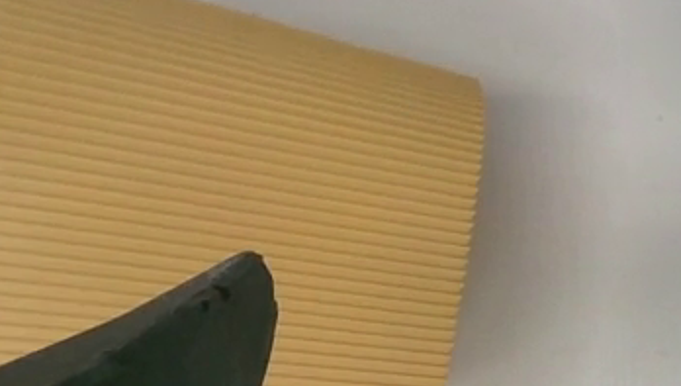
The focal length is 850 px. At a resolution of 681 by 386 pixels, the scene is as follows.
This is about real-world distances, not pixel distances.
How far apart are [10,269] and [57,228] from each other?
0.021m

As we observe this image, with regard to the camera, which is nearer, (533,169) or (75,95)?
(75,95)

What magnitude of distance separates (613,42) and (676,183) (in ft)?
0.320

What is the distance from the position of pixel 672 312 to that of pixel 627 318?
0.088 feet

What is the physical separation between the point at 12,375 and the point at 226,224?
0.245 meters

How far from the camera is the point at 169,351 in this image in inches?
4.42

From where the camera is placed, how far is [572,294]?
489 mm

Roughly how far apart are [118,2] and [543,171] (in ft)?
0.885

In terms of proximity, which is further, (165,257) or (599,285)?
(599,285)

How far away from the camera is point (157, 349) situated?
109mm

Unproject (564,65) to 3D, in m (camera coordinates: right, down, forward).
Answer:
(0.141, -0.080, 0.509)

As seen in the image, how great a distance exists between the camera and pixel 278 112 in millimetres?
350

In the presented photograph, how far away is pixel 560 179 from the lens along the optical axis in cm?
50.2

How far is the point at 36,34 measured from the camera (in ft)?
1.094

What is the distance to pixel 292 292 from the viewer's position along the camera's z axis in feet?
1.140

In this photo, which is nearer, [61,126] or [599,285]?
[61,126]

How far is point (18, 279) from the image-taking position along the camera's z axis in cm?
32.8

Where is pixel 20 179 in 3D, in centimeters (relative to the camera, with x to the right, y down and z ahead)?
(-11.0, -0.5, 32.7)

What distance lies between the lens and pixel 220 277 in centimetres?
13.5

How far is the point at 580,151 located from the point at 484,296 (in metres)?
0.109

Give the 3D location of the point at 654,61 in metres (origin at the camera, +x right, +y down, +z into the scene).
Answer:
(0.188, -0.079, 0.476)
